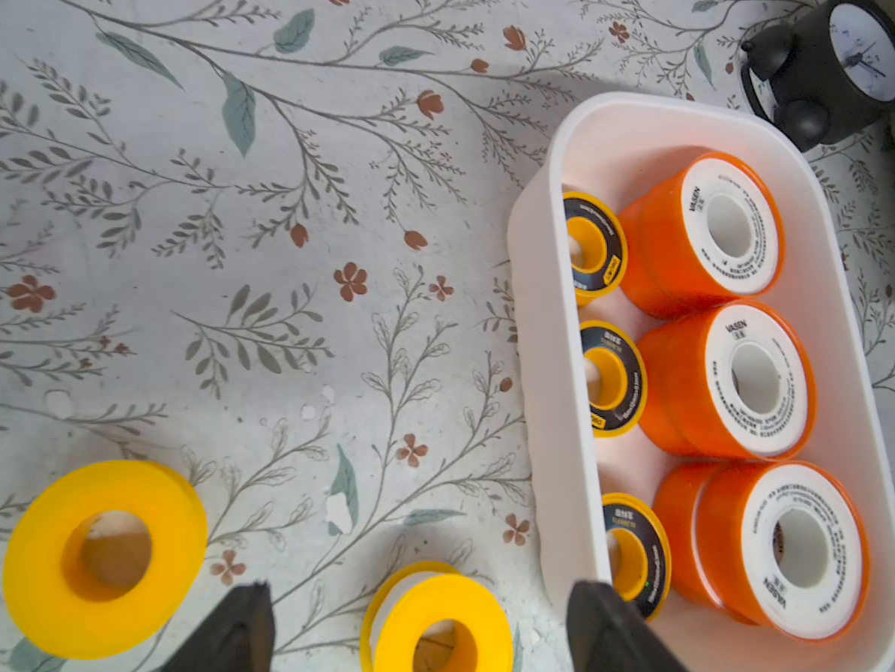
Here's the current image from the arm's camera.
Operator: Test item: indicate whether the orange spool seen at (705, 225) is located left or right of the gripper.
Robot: Pretty sure it's right.
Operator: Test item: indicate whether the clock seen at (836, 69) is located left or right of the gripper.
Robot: Pretty sure it's right.
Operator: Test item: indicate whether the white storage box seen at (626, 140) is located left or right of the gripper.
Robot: Pretty sure it's right.
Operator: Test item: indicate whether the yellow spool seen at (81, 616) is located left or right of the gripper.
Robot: Pretty sure it's left.
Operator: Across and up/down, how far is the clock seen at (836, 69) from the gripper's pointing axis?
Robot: You'd move 26 cm right and 8 cm up.
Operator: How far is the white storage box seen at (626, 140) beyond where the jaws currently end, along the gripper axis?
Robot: Estimated 21 cm.
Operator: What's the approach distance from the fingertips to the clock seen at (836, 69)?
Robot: About 30 cm.
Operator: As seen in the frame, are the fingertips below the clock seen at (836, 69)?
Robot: Yes.
